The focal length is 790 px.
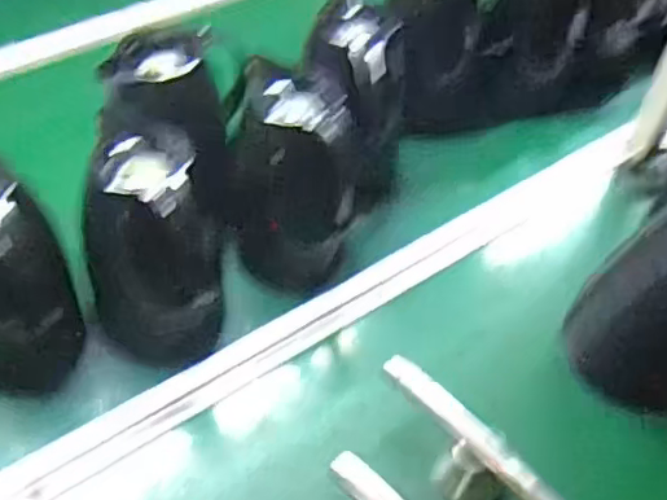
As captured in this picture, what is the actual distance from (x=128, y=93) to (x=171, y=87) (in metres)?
0.04

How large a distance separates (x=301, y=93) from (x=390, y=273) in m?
0.22

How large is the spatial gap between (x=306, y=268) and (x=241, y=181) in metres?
0.11

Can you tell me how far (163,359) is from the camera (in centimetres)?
73.2

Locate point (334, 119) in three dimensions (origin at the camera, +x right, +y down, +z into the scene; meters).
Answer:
(0.001, -0.112, 0.679)

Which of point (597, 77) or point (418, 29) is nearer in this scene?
point (418, 29)

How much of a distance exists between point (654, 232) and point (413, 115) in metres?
0.34

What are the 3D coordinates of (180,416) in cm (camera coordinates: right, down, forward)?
(-13.7, 14.9, 70.5)

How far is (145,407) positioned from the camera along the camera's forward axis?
0.68 metres

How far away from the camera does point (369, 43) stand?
0.76 metres

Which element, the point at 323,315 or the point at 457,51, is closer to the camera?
the point at 323,315

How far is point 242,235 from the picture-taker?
29.60 inches

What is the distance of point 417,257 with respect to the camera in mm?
832

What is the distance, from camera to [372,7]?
2.717ft

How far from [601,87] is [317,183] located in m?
0.47

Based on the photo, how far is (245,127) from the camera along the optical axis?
0.72 meters

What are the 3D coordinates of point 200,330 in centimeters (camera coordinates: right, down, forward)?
(-12.6, 7.6, 74.1)

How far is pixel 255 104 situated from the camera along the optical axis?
71.1 cm

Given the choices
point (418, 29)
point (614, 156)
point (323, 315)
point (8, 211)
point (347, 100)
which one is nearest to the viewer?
point (8, 211)

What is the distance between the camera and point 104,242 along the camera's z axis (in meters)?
0.65

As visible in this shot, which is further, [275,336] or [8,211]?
[275,336]

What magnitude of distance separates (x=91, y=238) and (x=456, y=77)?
479 millimetres

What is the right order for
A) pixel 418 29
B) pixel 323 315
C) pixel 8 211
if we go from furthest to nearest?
pixel 418 29 → pixel 323 315 → pixel 8 211
